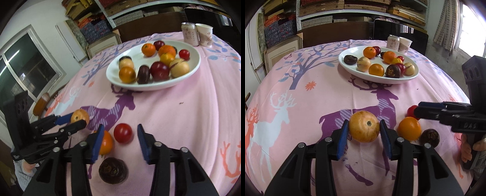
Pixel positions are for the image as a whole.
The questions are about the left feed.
**Question:** Let me know whether the small red fruit @ (123, 133) exceeds 0.61 inches in width. Return a boolean.
**Answer:** true

**Question:** How far away from the viewer does the orange @ (106, 142) sit?
**Answer:** 4.9 inches

